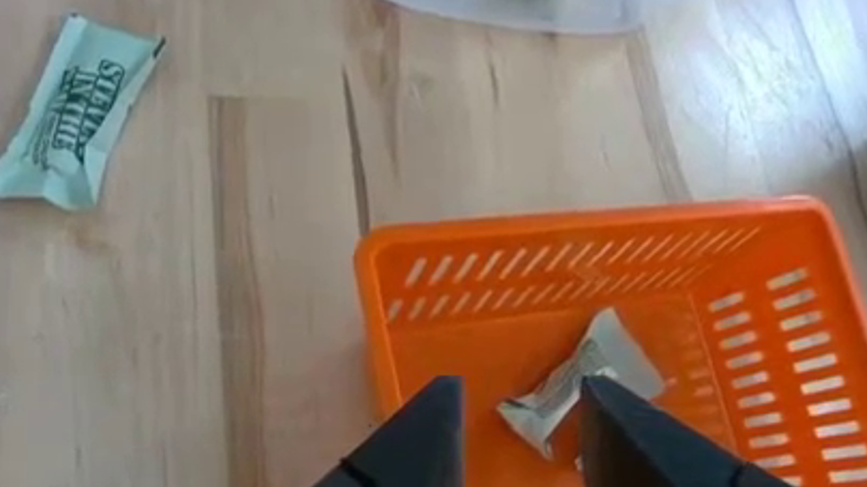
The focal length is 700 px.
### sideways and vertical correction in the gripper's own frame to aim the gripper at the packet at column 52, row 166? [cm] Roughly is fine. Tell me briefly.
Go 12 centimeters to the left and 2 centimeters up.

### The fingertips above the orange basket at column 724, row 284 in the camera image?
No.

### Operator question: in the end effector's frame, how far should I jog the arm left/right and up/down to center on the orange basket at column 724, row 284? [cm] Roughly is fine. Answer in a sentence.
It's 8 centimeters to the right and 3 centimeters down in the gripper's frame.

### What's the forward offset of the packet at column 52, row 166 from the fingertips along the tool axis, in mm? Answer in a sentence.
The remaining forward travel before the fingers are even with the packet at column 52, row 166 is 93 millimeters.

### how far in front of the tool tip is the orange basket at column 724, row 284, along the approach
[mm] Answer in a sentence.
The gripper's remaining advance to be level with the orange basket at column 724, row 284 is 134 millimeters.

